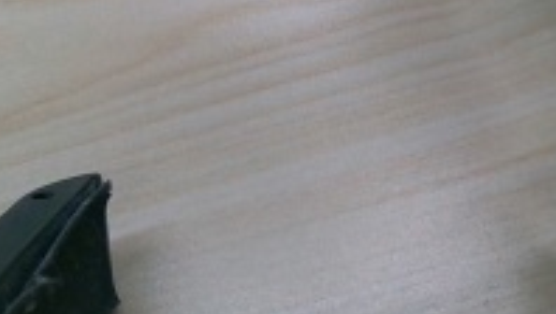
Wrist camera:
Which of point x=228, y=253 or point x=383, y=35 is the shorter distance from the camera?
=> Point x=228, y=253.
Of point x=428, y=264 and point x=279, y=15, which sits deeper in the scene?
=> Point x=279, y=15.
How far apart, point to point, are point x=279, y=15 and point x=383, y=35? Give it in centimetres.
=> Approximately 2.3 centimeters.
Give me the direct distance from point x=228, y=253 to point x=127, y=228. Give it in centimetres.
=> Approximately 1.9 centimeters.
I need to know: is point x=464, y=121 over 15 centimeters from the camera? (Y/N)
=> N.
